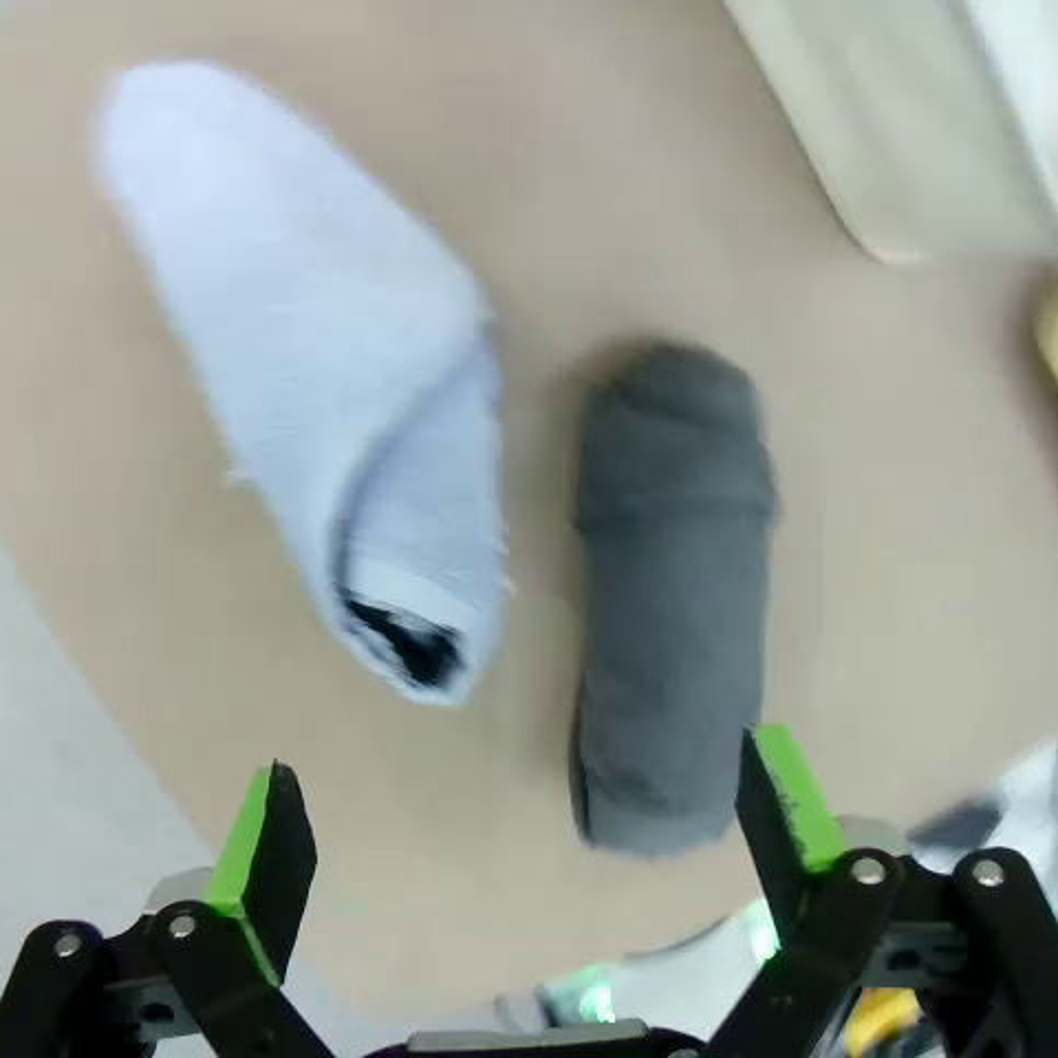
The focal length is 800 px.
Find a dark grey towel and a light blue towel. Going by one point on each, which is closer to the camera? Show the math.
Dark grey towel: pixel (675, 494), depth ~ 26.4 cm
Light blue towel: pixel (329, 320), depth ~ 19.4 cm
Compare the depths: 19.4 < 26.4
Answer: light blue towel
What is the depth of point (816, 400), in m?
0.320
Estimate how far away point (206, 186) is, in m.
0.230
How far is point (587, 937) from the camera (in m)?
0.423
